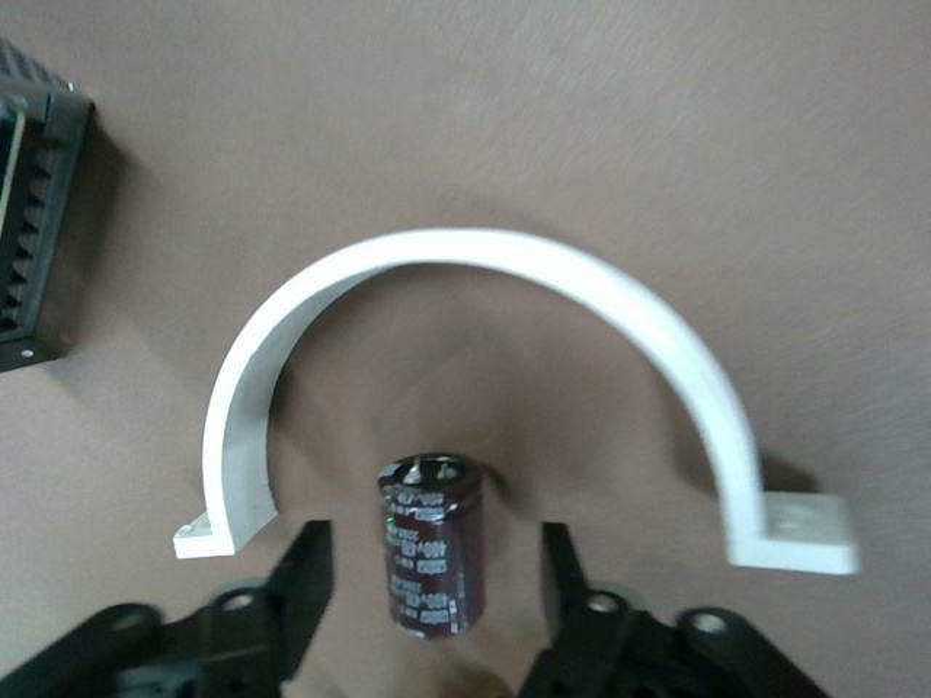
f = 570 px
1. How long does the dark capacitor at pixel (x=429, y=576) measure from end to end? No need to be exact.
5 cm.
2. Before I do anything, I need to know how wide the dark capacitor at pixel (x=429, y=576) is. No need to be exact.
3 cm.
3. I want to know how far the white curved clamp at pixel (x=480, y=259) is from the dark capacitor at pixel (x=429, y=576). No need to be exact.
8 cm.
